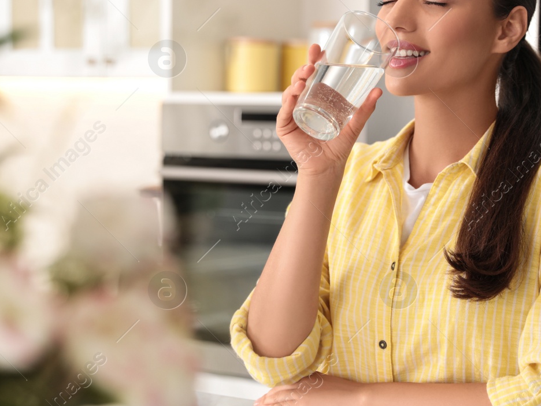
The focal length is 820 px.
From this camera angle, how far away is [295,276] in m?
1.10

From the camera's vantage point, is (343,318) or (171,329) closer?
(171,329)

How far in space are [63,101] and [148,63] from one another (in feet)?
7.36

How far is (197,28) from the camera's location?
8.26 ft

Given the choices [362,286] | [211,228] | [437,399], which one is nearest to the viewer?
[437,399]

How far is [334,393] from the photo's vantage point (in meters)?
0.99

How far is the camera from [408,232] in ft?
3.86

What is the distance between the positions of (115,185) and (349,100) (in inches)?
29.8

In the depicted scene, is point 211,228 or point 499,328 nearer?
point 499,328

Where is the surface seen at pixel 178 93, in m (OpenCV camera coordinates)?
(-0.27, -0.33, 2.46)

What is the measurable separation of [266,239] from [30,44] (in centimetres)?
201

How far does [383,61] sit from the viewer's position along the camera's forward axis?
0.97 m

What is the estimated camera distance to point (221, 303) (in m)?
2.23

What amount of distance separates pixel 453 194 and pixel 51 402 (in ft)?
3.17

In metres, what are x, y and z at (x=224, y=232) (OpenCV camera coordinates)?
(-0.13, 0.08, 2.30)

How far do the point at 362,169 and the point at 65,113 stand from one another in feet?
3.46

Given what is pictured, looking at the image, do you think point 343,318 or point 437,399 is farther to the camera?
point 343,318

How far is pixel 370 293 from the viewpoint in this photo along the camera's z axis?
1.16m

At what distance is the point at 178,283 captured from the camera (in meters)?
0.27

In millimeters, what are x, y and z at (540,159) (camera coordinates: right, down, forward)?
(367, -59, 1111)

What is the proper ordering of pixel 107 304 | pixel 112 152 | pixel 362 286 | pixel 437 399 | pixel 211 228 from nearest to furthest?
pixel 107 304, pixel 112 152, pixel 437 399, pixel 362 286, pixel 211 228

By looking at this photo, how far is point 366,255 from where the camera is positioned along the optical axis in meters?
1.18

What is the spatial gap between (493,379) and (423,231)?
22cm
